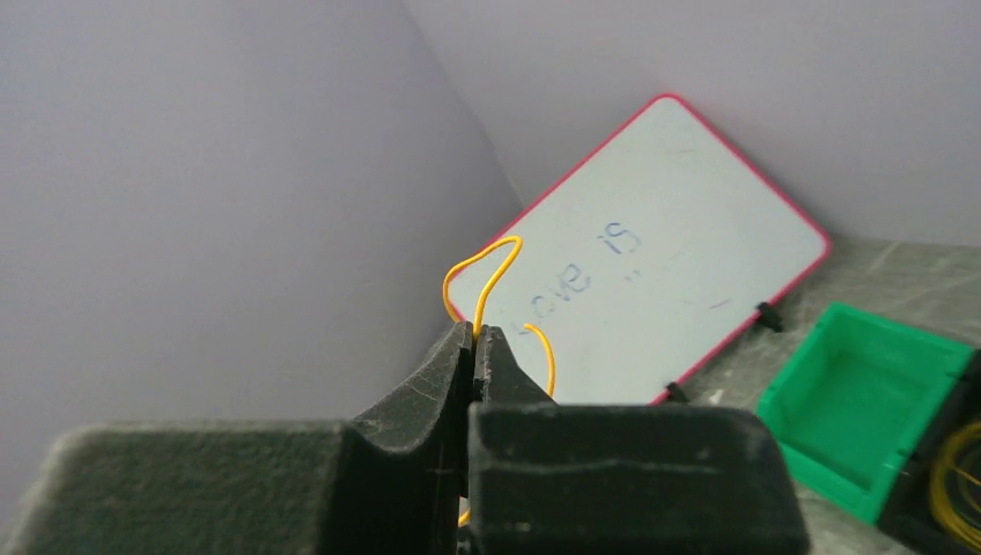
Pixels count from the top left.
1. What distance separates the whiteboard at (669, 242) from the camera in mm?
649
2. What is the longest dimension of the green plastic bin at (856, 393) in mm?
183
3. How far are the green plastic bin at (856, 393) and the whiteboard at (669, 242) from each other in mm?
264
